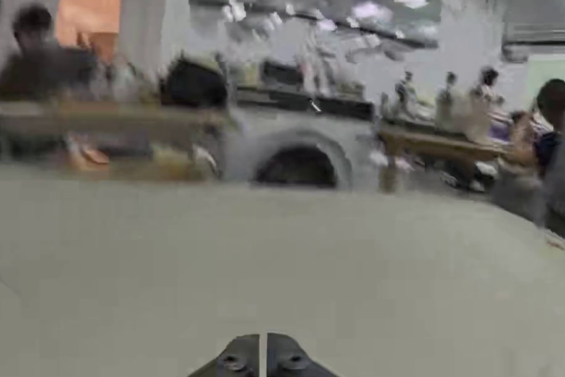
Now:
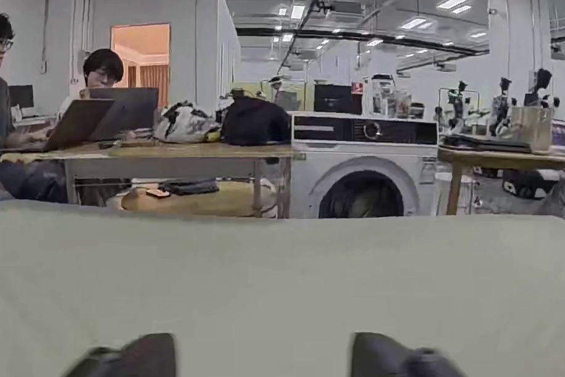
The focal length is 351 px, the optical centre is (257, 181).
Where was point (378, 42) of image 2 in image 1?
[330, 25]
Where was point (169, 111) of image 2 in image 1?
[112, 73]
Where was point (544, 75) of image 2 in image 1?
[491, 74]
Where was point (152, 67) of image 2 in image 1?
[100, 29]
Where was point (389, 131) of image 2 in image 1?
[328, 108]
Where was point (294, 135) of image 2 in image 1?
[234, 104]
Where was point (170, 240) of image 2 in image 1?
[100, 198]
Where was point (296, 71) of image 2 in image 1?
[244, 45]
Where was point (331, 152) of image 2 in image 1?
[269, 124]
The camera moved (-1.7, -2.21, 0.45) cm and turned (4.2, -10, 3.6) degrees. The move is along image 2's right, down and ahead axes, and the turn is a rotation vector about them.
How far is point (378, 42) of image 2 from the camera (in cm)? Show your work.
Match in image 1: (330, 25)
Lens distortion: too large to triangulate
Depth ≈ 743.1 cm
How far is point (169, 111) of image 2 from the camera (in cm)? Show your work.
Match in image 1: (112, 73)
Lens distortion: too large to triangulate
Depth ≈ 123.1 cm
